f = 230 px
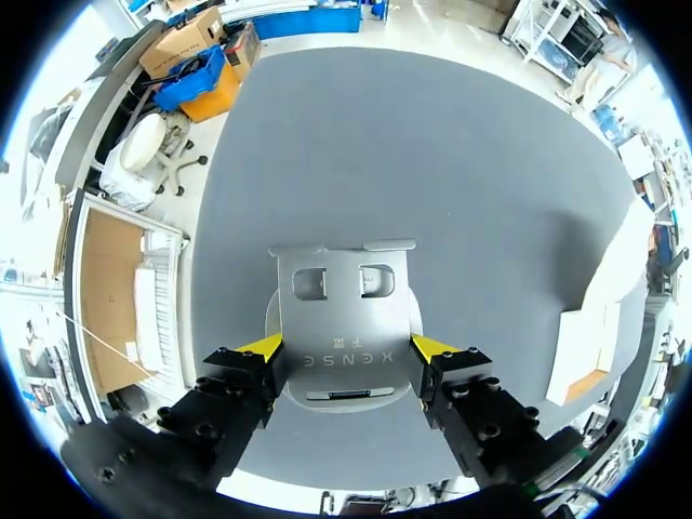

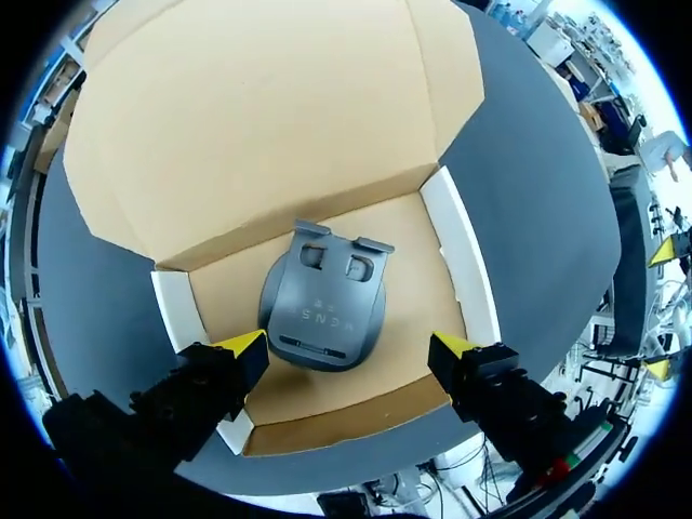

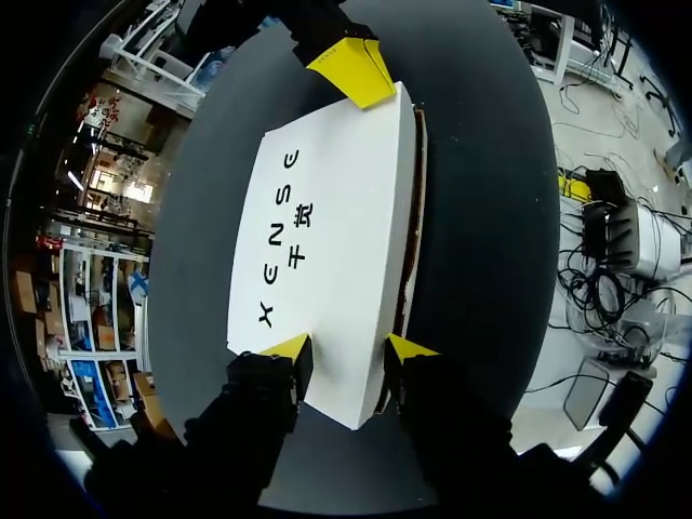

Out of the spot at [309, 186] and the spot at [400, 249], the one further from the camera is the spot at [309, 186].
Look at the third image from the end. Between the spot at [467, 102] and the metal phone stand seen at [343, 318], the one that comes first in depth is the metal phone stand seen at [343, 318].
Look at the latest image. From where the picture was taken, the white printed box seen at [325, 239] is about 0.115 meters away.
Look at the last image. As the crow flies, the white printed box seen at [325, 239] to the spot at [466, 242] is 0.091 meters.
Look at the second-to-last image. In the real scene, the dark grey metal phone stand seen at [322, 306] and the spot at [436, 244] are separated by 0.090 meters, point to point.
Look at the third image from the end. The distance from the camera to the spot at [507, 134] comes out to 0.252 meters.
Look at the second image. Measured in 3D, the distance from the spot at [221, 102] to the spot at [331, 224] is 0.101 meters.
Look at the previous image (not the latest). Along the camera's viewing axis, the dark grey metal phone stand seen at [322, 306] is 0.125 meters out.
